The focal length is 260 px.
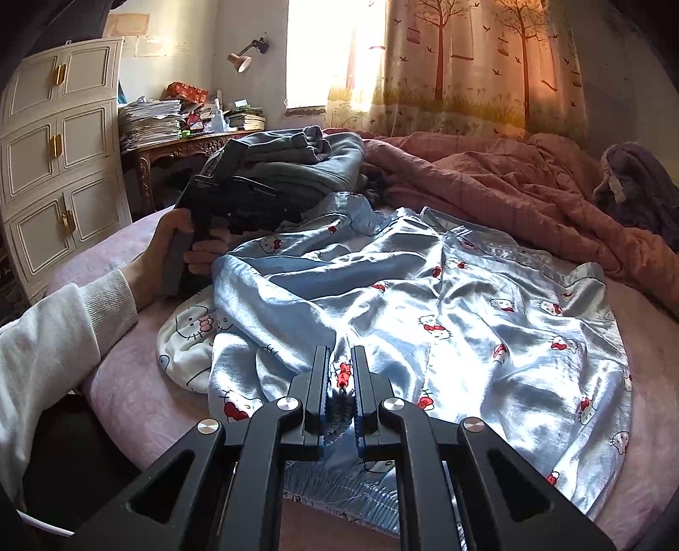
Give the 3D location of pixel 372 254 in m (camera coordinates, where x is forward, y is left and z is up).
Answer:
(0.285, -0.037, 0.034)

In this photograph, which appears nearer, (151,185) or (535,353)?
(535,353)

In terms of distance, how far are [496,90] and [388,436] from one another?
1453mm

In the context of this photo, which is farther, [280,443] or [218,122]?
[218,122]

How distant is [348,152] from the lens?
0.46m

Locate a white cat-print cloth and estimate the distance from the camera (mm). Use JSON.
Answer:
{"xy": [187, 335], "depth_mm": 186}

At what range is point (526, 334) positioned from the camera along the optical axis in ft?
0.61

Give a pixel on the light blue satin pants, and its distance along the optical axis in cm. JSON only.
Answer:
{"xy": [467, 305], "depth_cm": 24.2}

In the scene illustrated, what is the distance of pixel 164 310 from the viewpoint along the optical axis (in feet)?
0.74

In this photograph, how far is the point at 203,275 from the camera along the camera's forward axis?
253mm

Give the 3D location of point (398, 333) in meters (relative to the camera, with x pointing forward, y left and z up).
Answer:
(0.201, -0.047, -0.038)

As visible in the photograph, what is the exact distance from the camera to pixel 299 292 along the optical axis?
0.24 meters

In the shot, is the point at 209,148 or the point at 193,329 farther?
the point at 209,148

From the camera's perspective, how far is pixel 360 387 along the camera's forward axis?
90 mm

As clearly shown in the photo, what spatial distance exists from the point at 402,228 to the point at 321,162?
7.96 inches

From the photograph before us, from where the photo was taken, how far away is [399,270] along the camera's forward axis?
28.9 centimetres

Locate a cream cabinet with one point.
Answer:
(64, 170)

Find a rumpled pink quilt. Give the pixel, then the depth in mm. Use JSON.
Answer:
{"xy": [509, 191], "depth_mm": 432}

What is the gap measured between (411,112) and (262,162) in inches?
44.13

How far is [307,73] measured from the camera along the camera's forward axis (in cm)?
117.3

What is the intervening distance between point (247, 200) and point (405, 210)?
0.800 feet
